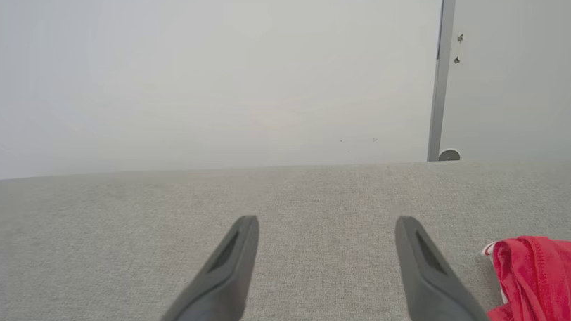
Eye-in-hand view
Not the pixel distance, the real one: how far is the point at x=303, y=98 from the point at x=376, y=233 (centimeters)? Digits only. 36.2
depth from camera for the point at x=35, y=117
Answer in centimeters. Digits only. 74.5
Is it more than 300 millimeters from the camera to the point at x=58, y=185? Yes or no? yes
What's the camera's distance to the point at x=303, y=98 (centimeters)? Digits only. 63.1
